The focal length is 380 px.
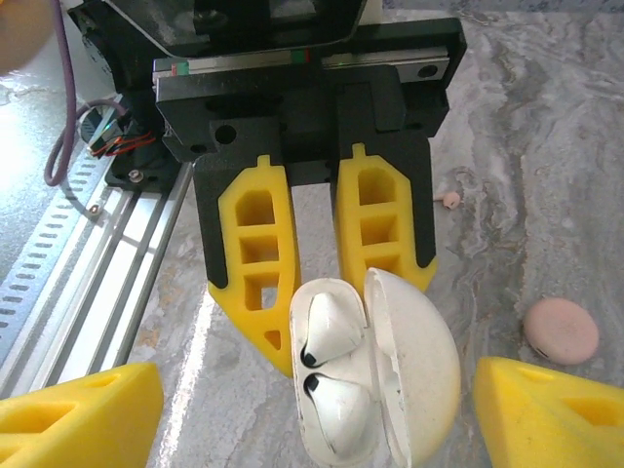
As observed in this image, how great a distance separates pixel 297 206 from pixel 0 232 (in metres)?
0.290

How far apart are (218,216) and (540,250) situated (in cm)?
32.0

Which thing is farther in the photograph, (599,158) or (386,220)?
(599,158)

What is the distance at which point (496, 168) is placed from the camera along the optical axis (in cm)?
38.3

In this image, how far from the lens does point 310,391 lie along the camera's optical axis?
97 millimetres

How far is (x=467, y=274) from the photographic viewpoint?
0.323 metres

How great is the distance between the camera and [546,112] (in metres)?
0.421

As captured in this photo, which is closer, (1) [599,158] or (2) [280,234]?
(2) [280,234]

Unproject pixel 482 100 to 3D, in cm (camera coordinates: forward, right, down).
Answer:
(43.6, 19.5, -15.4)

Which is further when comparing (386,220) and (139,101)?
(139,101)

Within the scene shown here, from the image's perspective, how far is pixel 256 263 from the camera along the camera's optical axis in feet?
0.357

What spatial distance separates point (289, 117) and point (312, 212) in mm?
243

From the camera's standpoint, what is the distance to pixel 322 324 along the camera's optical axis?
0.096 meters

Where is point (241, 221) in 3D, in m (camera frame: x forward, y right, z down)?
(0.110, -0.021, -0.004)

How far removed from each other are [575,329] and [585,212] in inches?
5.25

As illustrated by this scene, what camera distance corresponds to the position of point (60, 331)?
311mm

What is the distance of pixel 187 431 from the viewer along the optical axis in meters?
0.268

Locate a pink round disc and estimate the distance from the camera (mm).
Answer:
[561, 332], 274 mm
